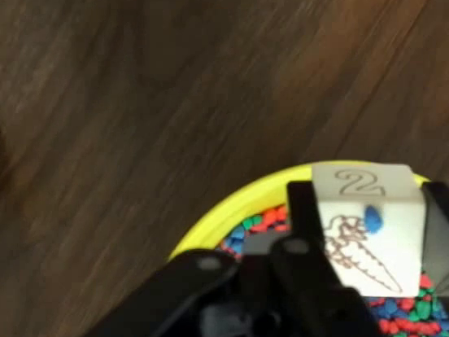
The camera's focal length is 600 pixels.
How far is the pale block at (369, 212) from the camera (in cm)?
17.4
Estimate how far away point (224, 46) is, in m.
0.32
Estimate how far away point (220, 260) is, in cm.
12.0
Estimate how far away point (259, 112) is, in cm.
32.0
